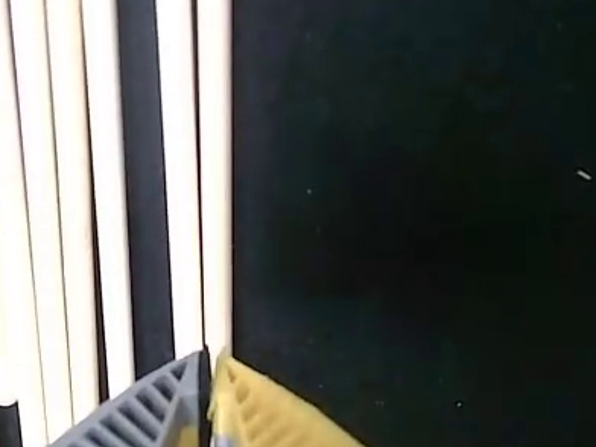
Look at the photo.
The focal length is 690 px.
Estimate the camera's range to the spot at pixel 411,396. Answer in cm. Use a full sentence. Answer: From the lens, the spot at pixel 411,396 is about 14.9 centimeters away.
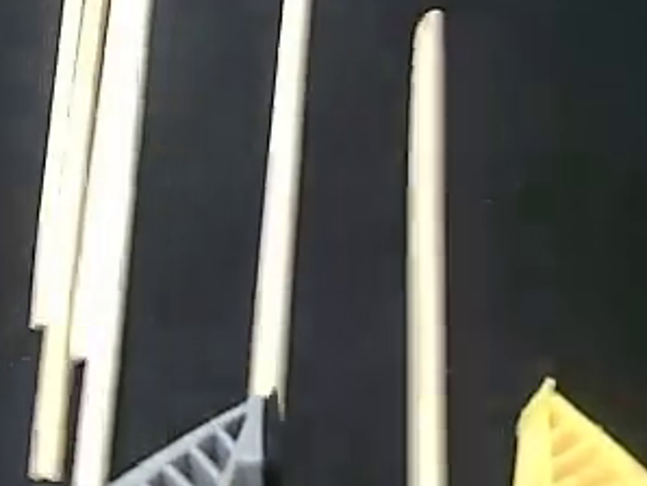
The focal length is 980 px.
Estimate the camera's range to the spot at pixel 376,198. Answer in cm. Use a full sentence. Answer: From the lens, the spot at pixel 376,198 is about 29.3 centimeters away.
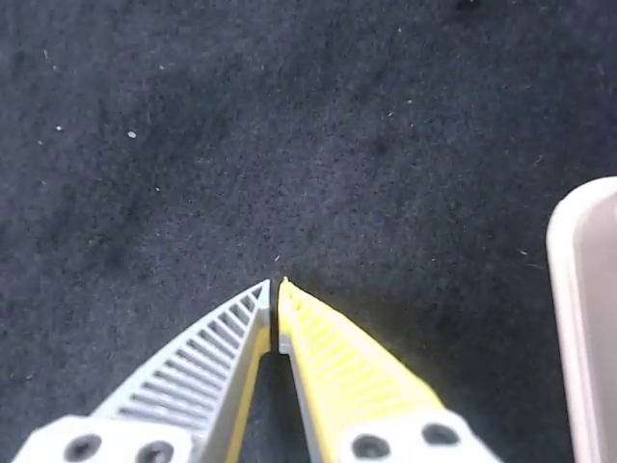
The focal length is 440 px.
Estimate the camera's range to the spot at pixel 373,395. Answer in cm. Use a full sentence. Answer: From the lens, the spot at pixel 373,395 is about 8.3 centimeters away.
